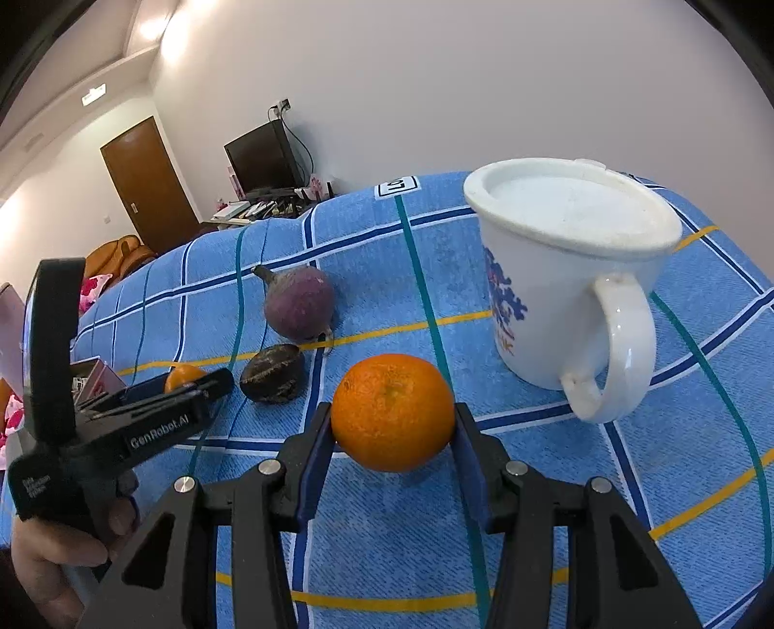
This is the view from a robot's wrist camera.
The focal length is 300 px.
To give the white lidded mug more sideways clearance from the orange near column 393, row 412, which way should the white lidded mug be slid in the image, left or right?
right

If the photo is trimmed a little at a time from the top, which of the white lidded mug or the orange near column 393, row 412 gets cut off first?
the white lidded mug

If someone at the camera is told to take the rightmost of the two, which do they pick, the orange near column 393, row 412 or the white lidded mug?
the white lidded mug

